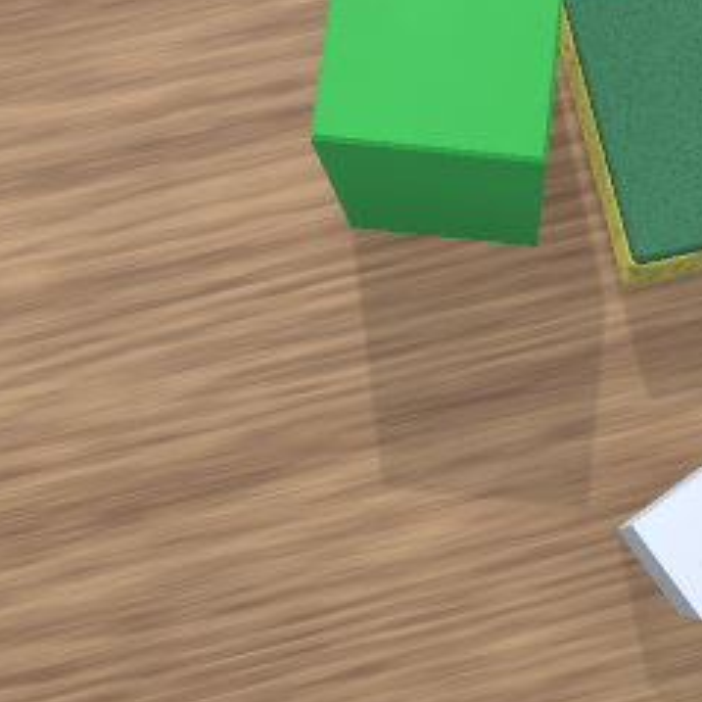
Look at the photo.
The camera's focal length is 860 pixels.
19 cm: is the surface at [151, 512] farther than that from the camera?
Yep.
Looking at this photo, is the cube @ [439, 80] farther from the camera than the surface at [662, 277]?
Nope.
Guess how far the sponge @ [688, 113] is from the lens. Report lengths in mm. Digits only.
246
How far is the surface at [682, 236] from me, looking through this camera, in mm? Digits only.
237
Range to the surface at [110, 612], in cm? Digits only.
26.8
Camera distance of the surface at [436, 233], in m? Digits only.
0.275
